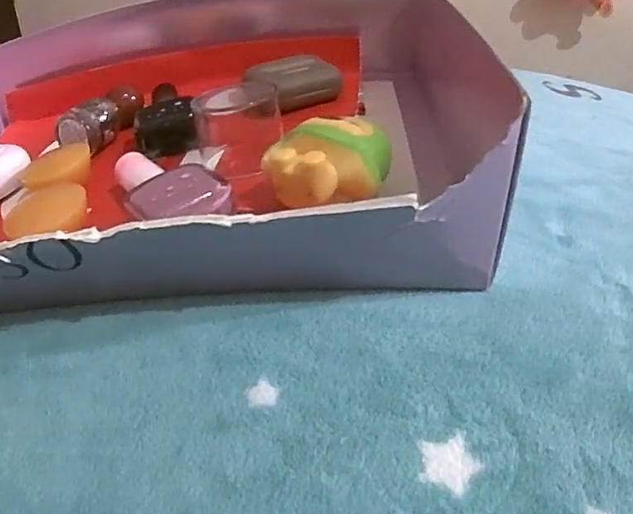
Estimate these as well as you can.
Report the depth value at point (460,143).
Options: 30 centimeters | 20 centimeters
20 centimeters
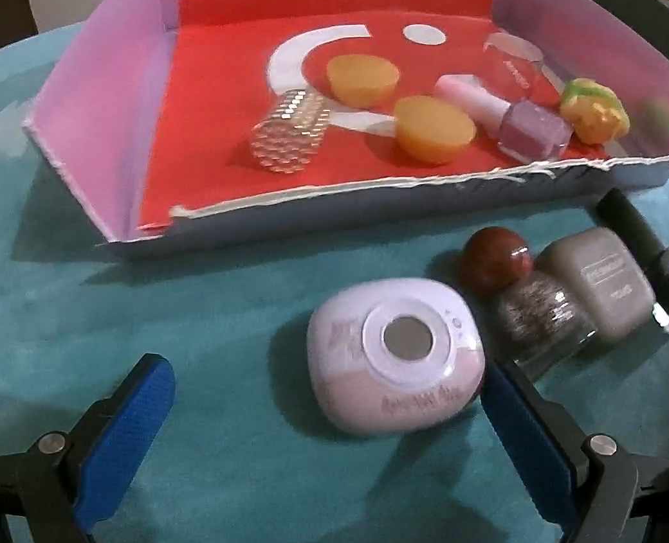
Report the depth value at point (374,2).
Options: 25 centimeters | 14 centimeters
25 centimeters
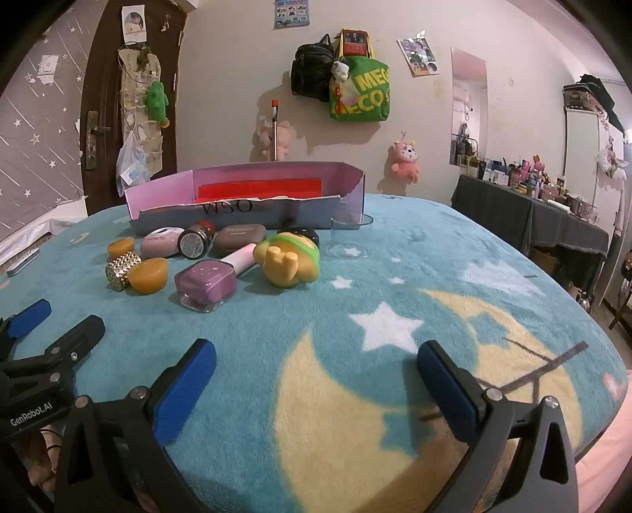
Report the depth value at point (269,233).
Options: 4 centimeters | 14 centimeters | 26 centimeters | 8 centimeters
26 centimeters
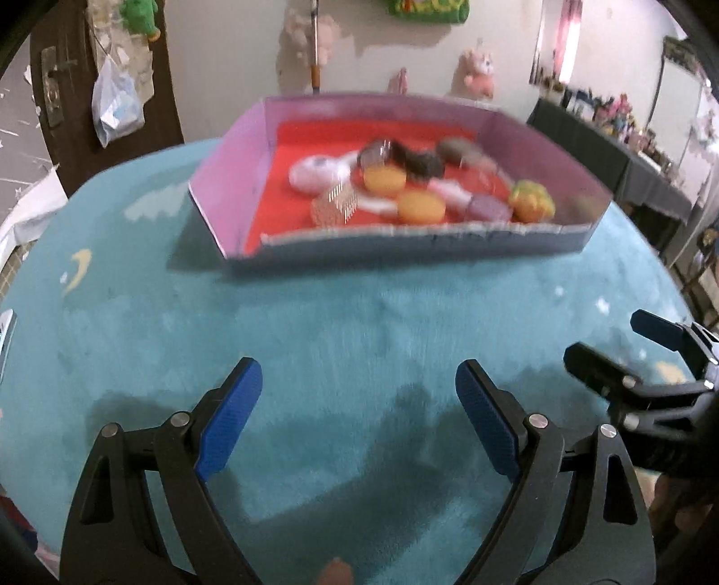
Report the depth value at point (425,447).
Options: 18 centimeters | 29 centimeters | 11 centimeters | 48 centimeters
11 centimeters
